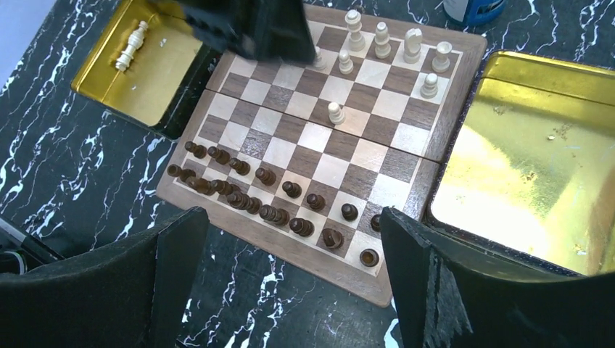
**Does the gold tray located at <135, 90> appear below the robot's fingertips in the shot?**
no

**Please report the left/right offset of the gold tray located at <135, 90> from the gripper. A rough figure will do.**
left: 237 mm

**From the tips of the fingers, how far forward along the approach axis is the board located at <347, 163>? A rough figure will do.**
approximately 133 mm

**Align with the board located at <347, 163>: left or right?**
right

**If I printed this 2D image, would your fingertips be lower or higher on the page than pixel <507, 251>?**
higher

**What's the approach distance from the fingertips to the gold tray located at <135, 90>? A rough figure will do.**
approximately 304 mm

